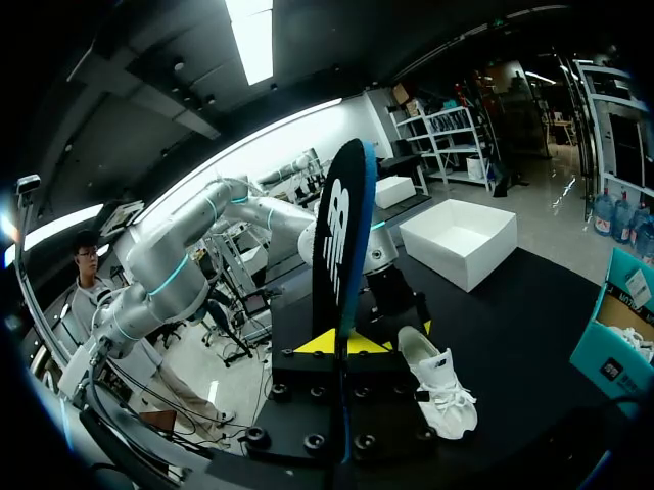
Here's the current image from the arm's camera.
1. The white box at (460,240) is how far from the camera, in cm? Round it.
About 81 centimetres from the camera.
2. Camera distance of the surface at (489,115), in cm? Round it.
That's 221 centimetres.
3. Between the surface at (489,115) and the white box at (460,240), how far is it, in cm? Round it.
Around 304 centimetres, point to point.
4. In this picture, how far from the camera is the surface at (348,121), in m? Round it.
That's 4.29 metres.
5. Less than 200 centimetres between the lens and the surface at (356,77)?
No
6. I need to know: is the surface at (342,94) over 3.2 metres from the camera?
Yes
